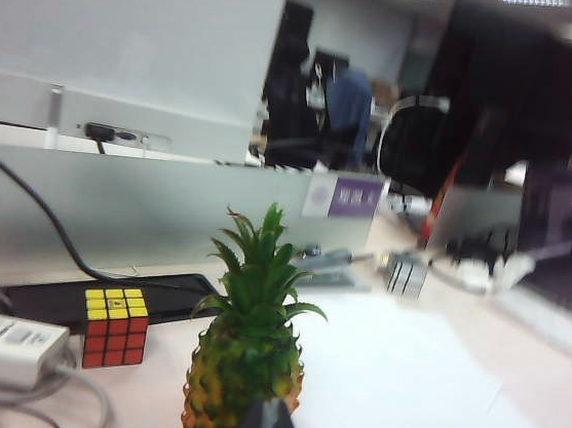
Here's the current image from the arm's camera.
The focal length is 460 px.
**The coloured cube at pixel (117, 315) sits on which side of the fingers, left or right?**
left

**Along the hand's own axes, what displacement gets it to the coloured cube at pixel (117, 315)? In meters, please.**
0.192 to the left, then 0.233 down, then 0.298 forward

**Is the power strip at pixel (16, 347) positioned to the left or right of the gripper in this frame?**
left

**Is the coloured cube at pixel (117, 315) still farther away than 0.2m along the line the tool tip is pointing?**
Yep.

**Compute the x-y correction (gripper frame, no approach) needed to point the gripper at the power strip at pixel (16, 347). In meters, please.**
0.256 to the left, then 0.219 down

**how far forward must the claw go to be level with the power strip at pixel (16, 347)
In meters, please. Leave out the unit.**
0.239

